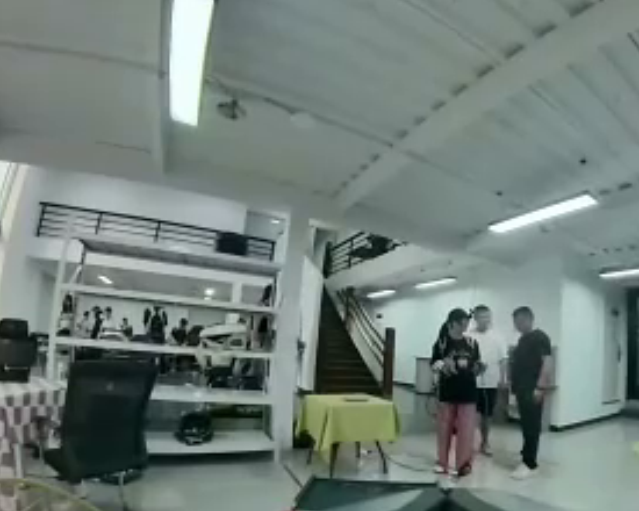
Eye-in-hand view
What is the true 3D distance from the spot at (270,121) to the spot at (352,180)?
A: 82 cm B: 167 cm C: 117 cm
C
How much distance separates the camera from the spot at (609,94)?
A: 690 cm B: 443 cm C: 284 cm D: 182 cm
D
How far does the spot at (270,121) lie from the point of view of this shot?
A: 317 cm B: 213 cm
A
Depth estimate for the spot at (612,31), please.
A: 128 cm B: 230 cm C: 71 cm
A
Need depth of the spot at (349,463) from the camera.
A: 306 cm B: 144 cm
A
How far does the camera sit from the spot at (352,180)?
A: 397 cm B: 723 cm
A
